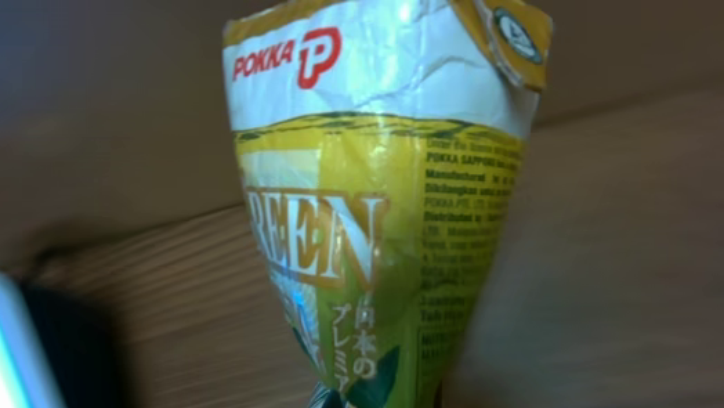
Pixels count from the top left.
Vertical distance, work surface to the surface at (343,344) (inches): 7.4
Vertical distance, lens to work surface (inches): 10.1
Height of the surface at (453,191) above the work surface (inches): 7.6
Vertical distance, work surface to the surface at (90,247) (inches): 0.0
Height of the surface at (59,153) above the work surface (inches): 3.6
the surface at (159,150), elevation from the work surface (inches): 2.9
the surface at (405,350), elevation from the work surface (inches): 7.4
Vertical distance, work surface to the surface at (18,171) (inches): 3.5
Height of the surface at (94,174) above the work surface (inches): 2.8
